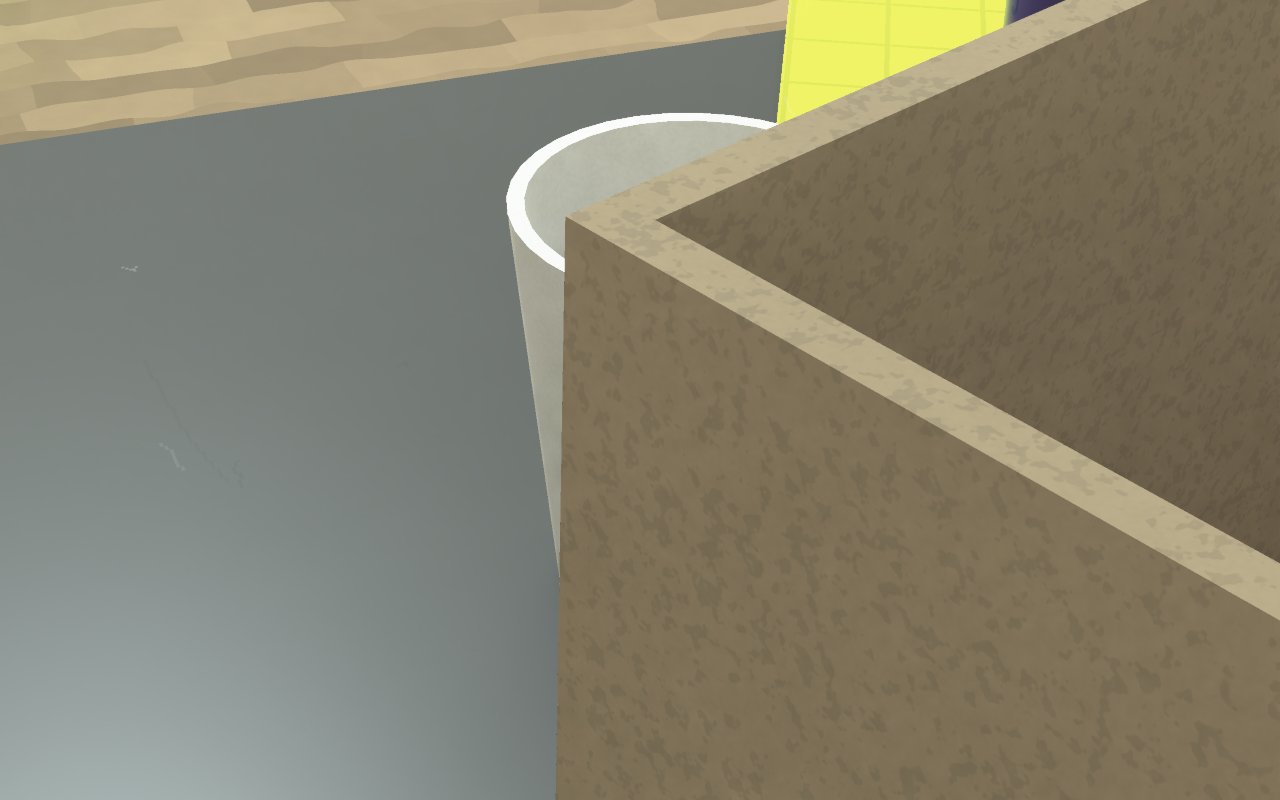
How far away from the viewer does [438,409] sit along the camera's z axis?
0.52 meters

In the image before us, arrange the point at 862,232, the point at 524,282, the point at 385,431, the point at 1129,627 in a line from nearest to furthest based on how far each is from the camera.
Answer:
the point at 1129,627
the point at 862,232
the point at 524,282
the point at 385,431

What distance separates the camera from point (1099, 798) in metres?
0.21

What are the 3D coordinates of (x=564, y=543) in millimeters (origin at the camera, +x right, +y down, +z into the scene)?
(-8, 15, 261)

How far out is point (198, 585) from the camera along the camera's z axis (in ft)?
1.53

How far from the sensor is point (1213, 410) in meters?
0.34

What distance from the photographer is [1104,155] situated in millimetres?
293

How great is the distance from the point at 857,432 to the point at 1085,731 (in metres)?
0.03

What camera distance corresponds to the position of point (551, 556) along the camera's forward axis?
1.567 ft

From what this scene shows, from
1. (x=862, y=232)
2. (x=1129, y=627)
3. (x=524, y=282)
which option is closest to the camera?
(x=1129, y=627)

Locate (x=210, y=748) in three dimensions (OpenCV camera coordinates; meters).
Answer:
(-0.073, 0.059, 0.430)

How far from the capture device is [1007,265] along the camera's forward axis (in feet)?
0.94

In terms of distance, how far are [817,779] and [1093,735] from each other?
39 mm

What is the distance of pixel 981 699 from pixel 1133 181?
0.323 feet

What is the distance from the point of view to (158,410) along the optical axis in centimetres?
51.4

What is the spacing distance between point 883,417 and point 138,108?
2.08 metres

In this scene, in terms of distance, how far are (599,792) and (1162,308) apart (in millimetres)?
99

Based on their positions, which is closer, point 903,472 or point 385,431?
point 903,472

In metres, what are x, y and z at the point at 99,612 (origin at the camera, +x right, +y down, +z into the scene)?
(-0.098, 0.039, 0.459)

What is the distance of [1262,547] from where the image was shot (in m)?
0.37

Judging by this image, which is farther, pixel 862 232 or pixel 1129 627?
pixel 862 232

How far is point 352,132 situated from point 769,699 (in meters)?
0.39
